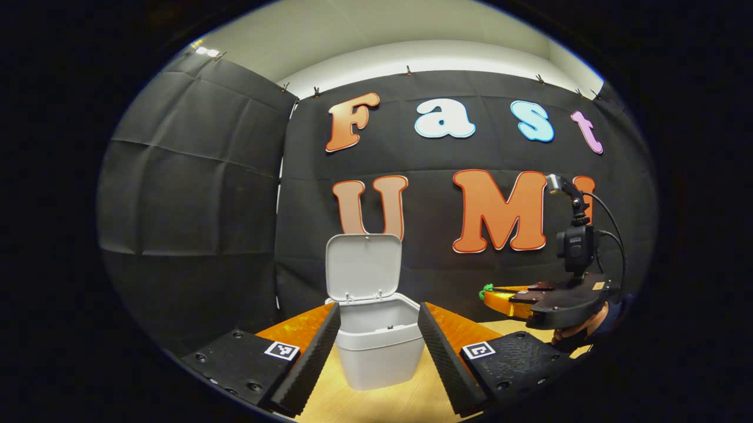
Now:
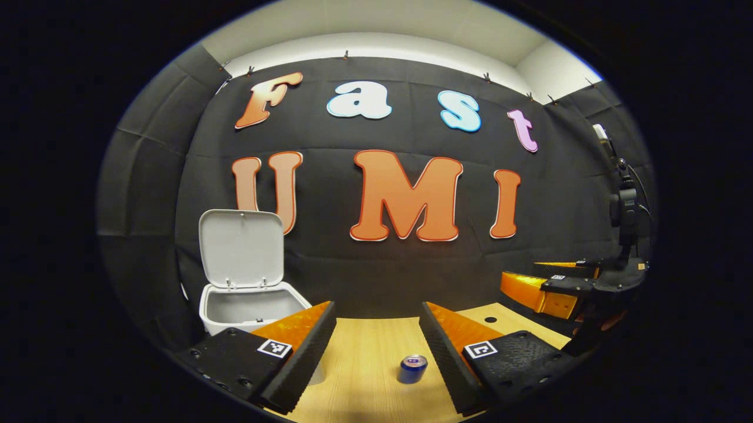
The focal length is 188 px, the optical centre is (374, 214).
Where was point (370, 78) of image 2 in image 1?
[445, 95]
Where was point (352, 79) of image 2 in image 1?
[428, 97]
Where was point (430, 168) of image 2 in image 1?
[520, 182]
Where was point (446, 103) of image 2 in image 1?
[519, 114]
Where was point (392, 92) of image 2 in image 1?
[470, 108]
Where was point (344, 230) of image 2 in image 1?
[447, 244]
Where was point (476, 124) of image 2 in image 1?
[550, 133]
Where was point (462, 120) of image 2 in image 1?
[538, 130]
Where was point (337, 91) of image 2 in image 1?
[420, 111]
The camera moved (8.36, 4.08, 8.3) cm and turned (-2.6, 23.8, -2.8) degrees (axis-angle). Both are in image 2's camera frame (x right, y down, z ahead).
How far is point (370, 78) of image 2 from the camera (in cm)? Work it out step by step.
Match in image 1: (445, 95)
Lens distortion: too large to triangulate
Estimated depth ~ 62.5 cm
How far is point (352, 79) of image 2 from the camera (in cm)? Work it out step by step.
Match in image 1: (428, 97)
Lens distortion: too large to triangulate
Estimated depth ~ 62.2 cm
